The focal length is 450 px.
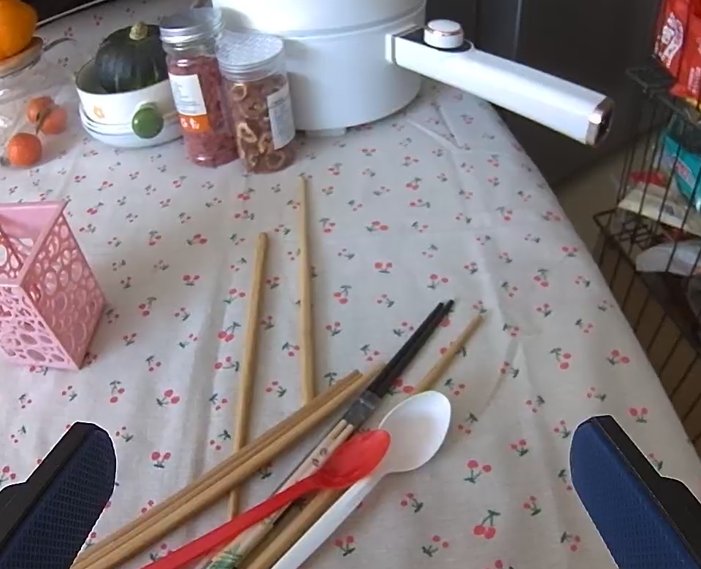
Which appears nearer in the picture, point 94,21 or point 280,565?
point 280,565

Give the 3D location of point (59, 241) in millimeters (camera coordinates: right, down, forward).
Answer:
(-196, -27, 327)

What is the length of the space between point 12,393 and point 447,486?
1.023 ft

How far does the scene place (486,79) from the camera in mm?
422

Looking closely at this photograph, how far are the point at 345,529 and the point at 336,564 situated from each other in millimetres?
22

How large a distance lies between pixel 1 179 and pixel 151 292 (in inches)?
11.64

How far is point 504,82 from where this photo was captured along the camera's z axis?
41.4cm

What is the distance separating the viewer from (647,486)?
0.261 feet

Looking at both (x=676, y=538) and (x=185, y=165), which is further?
(x=185, y=165)

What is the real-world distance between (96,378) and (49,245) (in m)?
0.10

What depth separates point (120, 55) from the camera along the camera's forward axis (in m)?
0.50

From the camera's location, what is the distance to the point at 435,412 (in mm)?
311

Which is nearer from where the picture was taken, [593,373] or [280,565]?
[280,565]

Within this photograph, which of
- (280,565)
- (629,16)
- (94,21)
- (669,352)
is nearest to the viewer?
(280,565)

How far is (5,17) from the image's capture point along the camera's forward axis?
434mm

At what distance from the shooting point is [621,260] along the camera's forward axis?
22.22 inches

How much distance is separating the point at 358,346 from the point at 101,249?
0.808 ft

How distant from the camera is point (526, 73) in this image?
41.1 centimetres

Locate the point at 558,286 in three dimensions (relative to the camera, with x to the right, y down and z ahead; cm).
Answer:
(15.8, 0.2, 39.0)

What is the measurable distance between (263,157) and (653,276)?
0.42m

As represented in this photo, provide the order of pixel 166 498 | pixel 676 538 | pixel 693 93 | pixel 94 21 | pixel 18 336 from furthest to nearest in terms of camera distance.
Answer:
pixel 94 21 > pixel 693 93 > pixel 18 336 > pixel 166 498 > pixel 676 538

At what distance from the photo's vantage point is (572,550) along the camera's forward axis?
0.822ft

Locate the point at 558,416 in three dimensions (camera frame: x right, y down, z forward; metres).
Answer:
(0.129, 0.084, 0.314)
